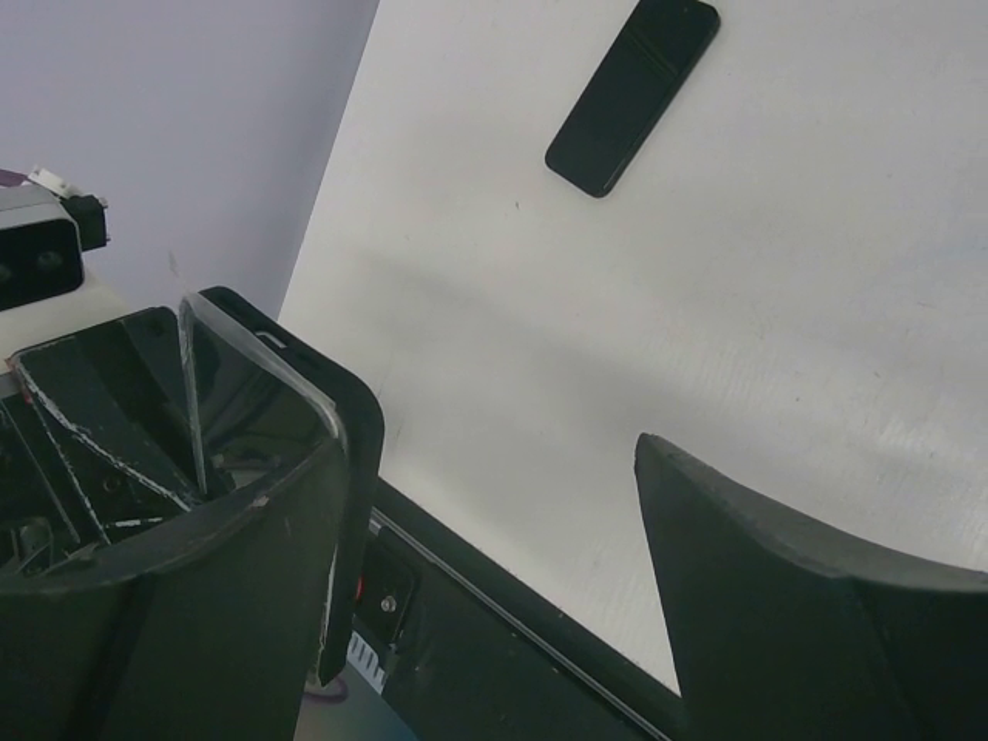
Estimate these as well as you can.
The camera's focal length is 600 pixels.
how far ahead along the gripper direction is the phone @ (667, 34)
Answer in a sentence. Answer: The along-axis distance from the fingertips to the phone works out to 37.4 centimetres.
What left-right shift would put the TCP in line with the phone? Answer in a sentence. Answer: In the left-right direction, the phone is displaced from the claw by 12.2 centimetres right.
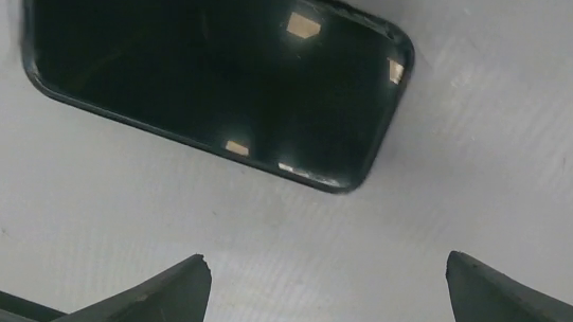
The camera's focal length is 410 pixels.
how far ahead along the gripper direction is the black glossy phone
Answer in a sentence. Answer: The along-axis distance from the fingertips to the black glossy phone works out to 7.3 centimetres.
What left-right shift would put the TCP in line with the black glossy phone? Answer in a sentence. Answer: In the left-right direction, the black glossy phone is displaced from the claw by 4.9 centimetres left.
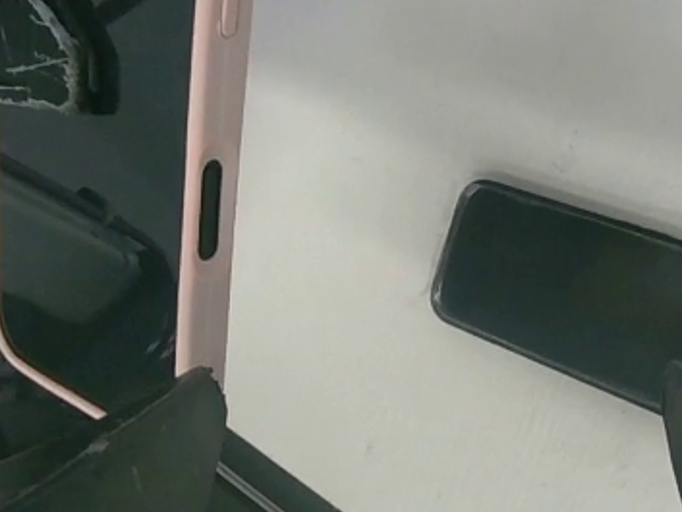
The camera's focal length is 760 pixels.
how far ahead along the gripper direction is the phone @ (607, 300)
Answer in a sentence. Answer: The along-axis distance from the fingertips to the phone @ (607, 300) works out to 13.6 centimetres.
What left-right shift would put the TCP in line with the phone @ (607, 300)? Answer in a sentence. Answer: In the left-right direction, the phone @ (607, 300) is displaced from the claw by 7.5 centimetres right.
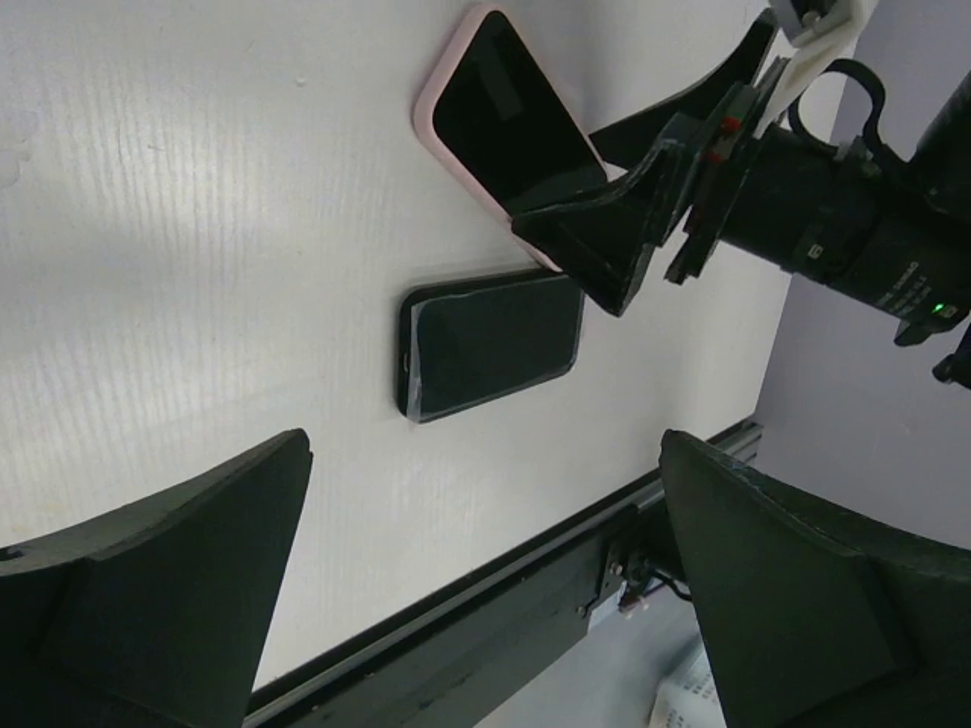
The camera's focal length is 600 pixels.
how far ahead along the gripper direction is the pink phone case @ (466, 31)
Answer in a sentence. Answer: The along-axis distance from the fingertips to the pink phone case works out to 21.8 centimetres.
What left-right shift would put the TCP in line with the pink phone case? Answer in a sentence. Answer: In the left-right direction, the pink phone case is displaced from the claw by 1.0 centimetres left.
